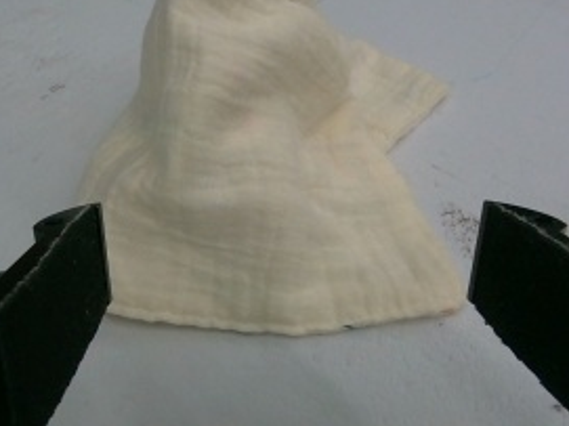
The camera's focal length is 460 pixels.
**How far is point (456, 53) from where the picture was taken in cm? Roughly is fine.**
approx. 28 cm

**How far from the camera would you say point (355, 229) is in cm? Roughly is fine.**
approx. 19 cm

**Can you tell how much farther the camera is from point (263, 233) than from point (511, 257) in cm? Roughly is fine.**
approx. 7 cm

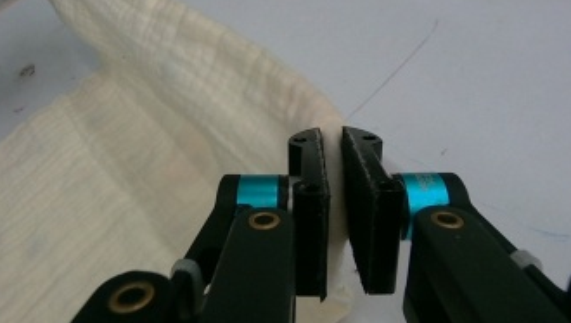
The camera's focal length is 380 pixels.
**How far is point (191, 185) from where the picture was taken in cm? Roughly is fine.**
approx. 22 cm

**How far from the camera would you say point (551, 221) is in cm? Roughly is fine.**
approx. 16 cm

**Can you tell how much farther the camera is from point (173, 201) than from point (371, 304) in cm? Roughly is fine.**
approx. 6 cm

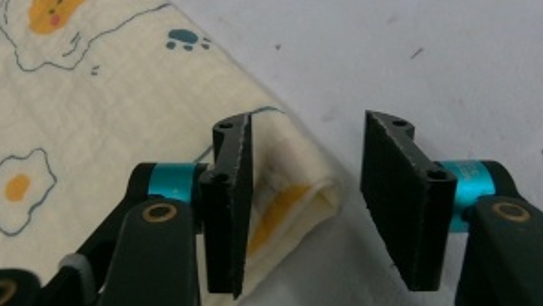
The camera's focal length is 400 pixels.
**How far is point (312, 273) from where the picture was taken in cm? Roughly is fine.**
approx. 11 cm

**How far from the camera would you say point (294, 284) is in cm? Roughly is fine.**
approx. 11 cm

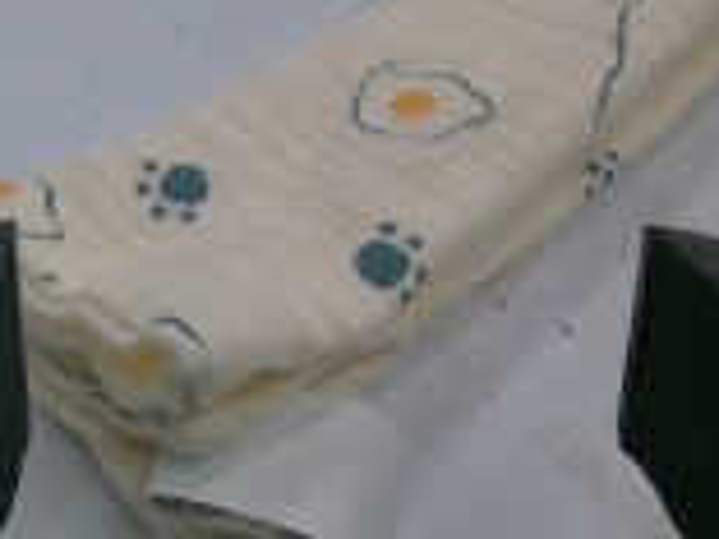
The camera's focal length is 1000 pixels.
**How far is point (624, 71) from where the picture was taken in cm? Roughly is fine.**
approx. 23 cm

**How far from the camera would you say point (334, 181) is in cm? Roughly is fine.**
approx. 20 cm

